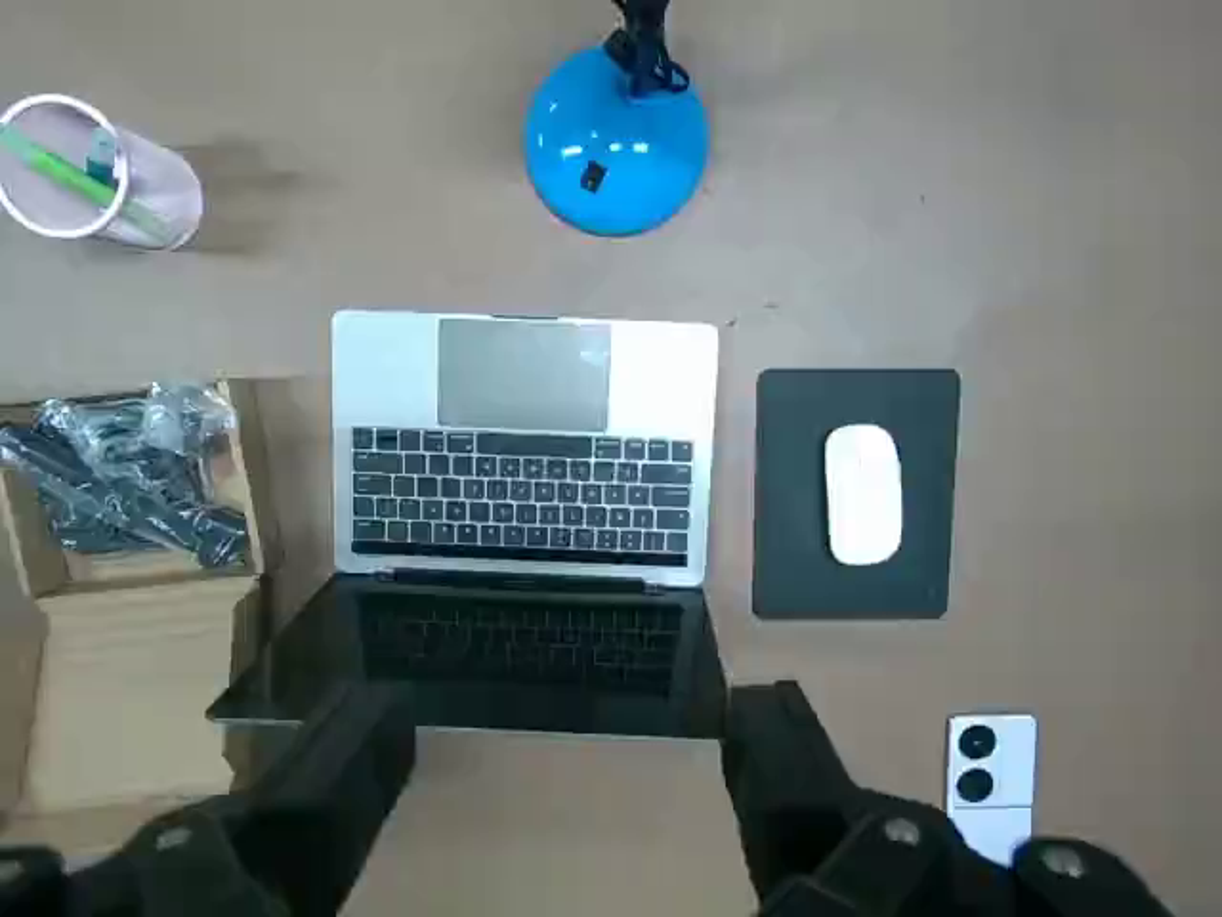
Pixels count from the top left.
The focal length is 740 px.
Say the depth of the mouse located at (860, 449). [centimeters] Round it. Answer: 58 cm
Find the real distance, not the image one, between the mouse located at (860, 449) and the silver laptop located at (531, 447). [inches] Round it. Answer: 10 in
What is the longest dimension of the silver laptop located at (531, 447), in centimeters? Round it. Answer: 30 cm
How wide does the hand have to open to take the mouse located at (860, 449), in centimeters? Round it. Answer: 6 cm
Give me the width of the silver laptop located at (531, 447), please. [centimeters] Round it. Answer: 21 cm
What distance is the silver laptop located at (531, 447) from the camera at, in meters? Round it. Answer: 0.59 m
